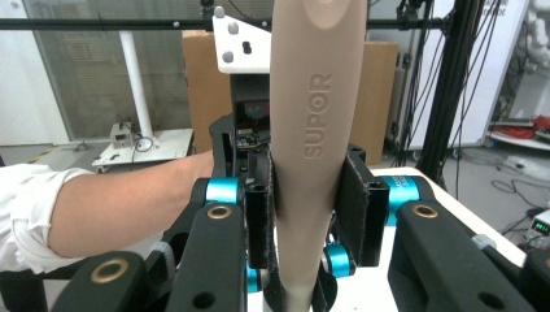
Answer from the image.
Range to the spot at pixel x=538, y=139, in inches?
91.0in

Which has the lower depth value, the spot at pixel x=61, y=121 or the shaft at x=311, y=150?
the shaft at x=311, y=150

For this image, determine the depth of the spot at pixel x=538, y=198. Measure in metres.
1.805m

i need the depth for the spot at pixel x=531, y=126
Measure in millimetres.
2386mm

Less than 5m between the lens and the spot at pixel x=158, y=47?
yes

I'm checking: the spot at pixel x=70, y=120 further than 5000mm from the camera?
no

